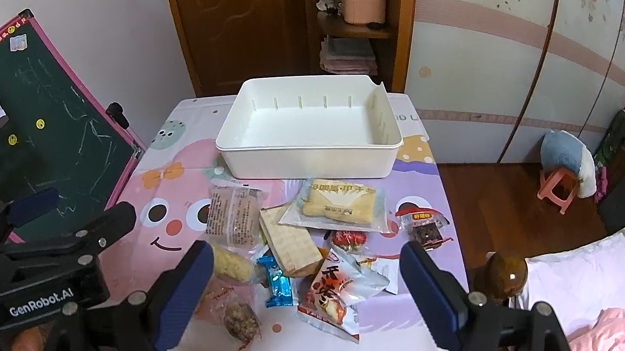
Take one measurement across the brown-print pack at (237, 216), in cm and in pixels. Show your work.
Actual size ≈ 7.7 cm
Opposite edges: (208, 212), (259, 219)
Size in pixels = √((259 - 208)² + (219 - 212)²) = 51 px
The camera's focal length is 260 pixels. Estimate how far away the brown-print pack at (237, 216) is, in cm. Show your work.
Distance = focal length × actual size / size in pixels = 260 × 7.7 / 51 = 39.3 cm
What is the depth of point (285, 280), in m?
0.317
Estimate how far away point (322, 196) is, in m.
0.396
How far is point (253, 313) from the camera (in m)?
0.295
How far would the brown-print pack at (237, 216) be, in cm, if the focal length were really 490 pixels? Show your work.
Distance = focal length × actual size / size in pixels = 490 × 7.7 / 51 = 74.0 cm
